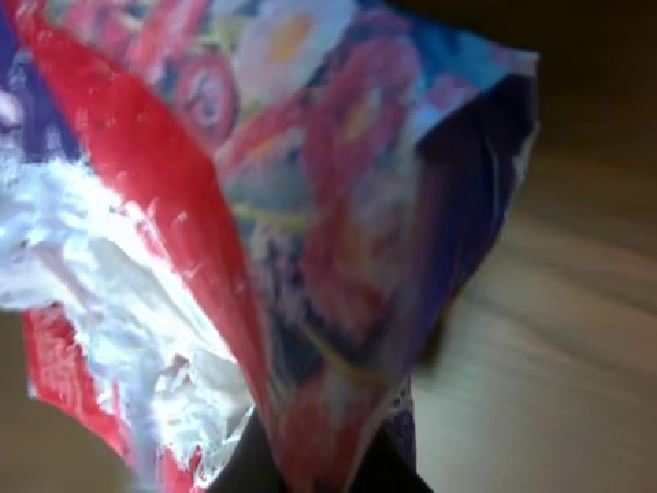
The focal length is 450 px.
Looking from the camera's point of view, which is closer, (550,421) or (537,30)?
(537,30)

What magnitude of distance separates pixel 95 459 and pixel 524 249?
0.812ft

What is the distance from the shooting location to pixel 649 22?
0.315 ft

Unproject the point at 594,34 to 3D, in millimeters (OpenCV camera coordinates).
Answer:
(58, -46, 99)

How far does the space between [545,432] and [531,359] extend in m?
0.03

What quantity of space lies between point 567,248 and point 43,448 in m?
0.29

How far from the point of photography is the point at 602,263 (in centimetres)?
11.8

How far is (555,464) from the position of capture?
147 millimetres

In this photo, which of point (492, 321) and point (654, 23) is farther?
point (492, 321)

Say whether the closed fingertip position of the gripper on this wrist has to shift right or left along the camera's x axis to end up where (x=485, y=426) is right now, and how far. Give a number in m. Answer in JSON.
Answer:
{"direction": "right", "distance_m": 0.057}

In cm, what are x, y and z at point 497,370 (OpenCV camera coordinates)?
(5.2, 3.8, 14.0)

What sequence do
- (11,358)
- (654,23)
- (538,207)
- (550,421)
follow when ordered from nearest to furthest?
1. (654,23)
2. (538,207)
3. (550,421)
4. (11,358)

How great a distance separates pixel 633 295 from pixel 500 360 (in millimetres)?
40

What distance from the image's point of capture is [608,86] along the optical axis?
0.10 meters

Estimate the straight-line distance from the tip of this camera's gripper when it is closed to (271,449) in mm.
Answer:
33

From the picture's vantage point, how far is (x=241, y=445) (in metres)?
0.06

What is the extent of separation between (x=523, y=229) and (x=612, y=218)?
0.02 meters

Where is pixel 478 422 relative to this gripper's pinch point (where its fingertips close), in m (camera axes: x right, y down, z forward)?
(0.055, 0.024, 0.055)

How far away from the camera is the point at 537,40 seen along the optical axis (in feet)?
0.34

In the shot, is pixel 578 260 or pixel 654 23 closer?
pixel 654 23

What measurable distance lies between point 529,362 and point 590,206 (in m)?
0.05

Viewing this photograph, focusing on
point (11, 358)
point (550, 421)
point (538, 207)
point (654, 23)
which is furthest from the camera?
point (11, 358)

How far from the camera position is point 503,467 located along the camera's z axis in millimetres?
154

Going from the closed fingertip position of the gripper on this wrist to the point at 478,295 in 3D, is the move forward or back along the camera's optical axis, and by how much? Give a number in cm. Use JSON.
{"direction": "forward", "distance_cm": 3.7}

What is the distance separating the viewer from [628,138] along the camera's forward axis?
0.345ft

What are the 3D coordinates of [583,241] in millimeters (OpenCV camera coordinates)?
(65, -1, 117)

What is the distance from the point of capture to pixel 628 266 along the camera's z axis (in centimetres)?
11.6
